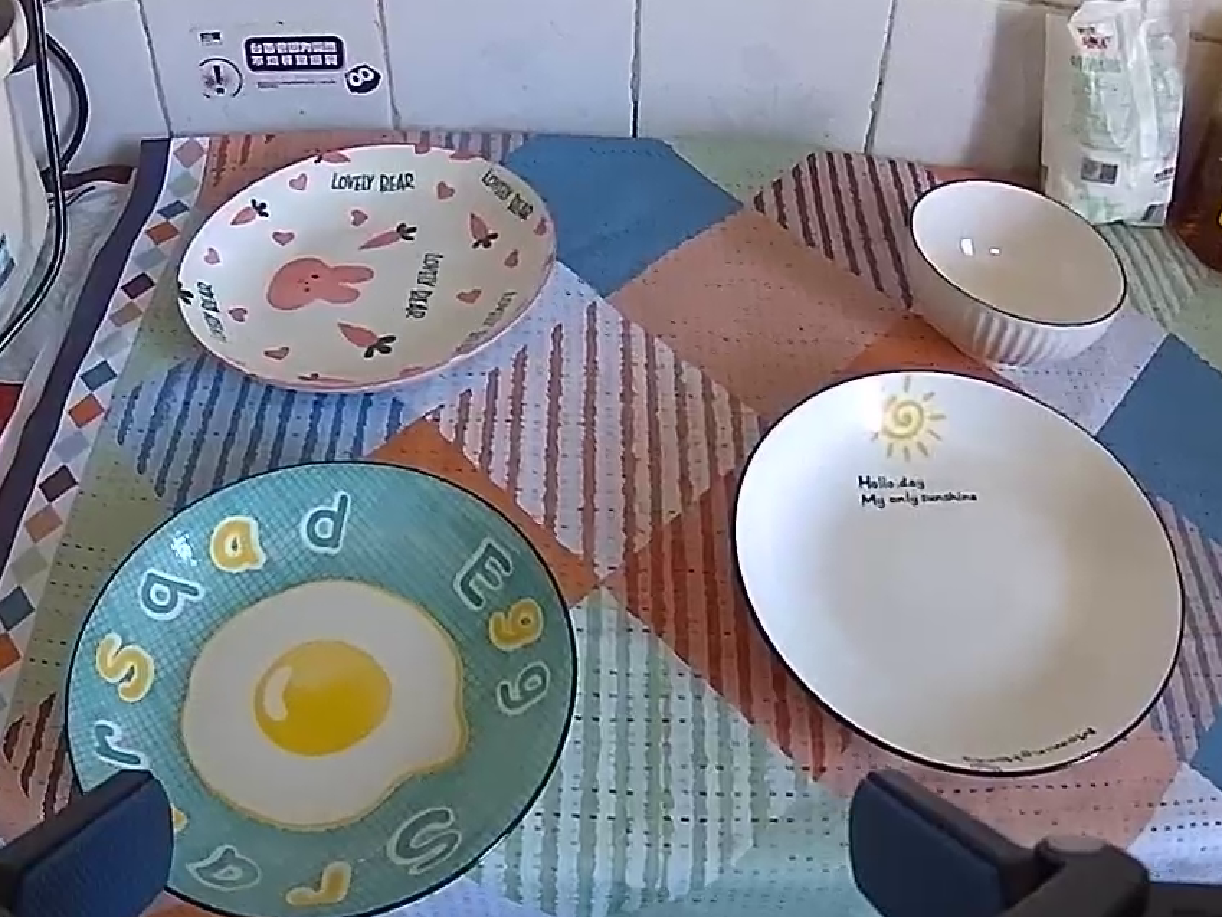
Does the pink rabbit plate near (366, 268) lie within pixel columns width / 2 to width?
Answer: no
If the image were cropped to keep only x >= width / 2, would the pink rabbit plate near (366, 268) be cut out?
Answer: yes
